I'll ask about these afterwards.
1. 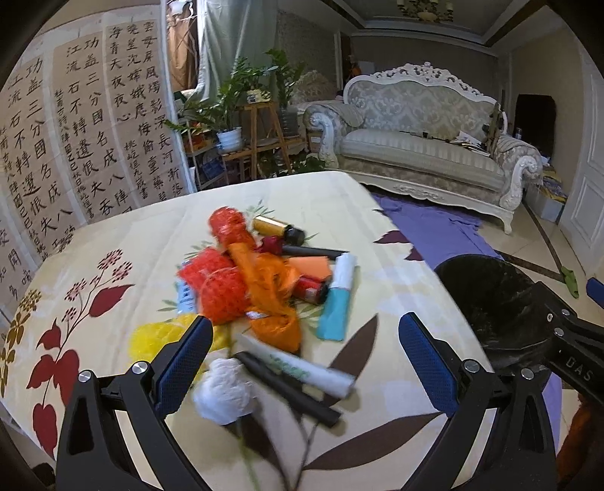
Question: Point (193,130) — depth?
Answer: 126.5 centimeters.

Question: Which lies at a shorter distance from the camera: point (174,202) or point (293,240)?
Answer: Point (293,240).

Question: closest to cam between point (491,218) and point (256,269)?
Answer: Point (256,269).

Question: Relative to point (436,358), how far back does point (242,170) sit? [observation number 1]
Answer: 144.6 centimeters.

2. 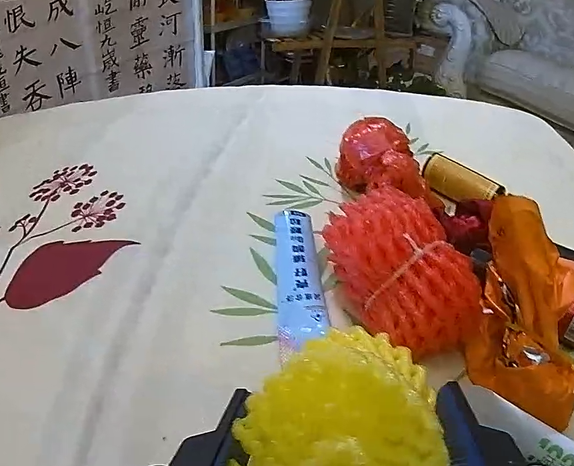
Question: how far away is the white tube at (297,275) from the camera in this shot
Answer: 18.5 centimeters.

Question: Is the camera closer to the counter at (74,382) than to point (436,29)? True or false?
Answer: True.

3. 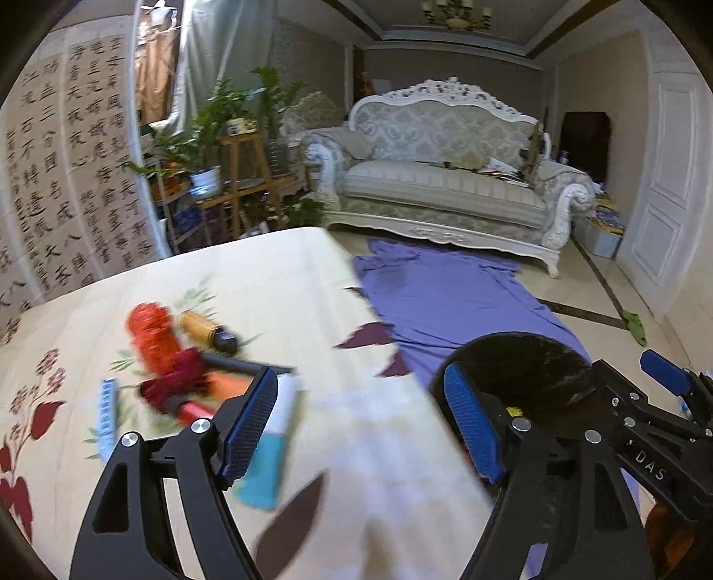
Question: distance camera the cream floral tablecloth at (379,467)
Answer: 14.4 centimeters.

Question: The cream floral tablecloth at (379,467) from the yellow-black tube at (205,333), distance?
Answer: 17.6 centimeters.

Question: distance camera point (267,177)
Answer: 123.1 centimeters.

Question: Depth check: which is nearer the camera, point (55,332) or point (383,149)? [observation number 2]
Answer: Point (55,332).

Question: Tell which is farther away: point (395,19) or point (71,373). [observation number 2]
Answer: Point (395,19).

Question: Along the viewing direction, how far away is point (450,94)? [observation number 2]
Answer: 161.7 centimeters.

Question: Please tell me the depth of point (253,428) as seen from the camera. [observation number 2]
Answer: 8.7 centimeters.

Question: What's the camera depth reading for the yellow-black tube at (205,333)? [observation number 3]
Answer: 20.9 centimeters.

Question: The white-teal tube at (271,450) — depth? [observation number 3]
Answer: 14.4 centimeters.

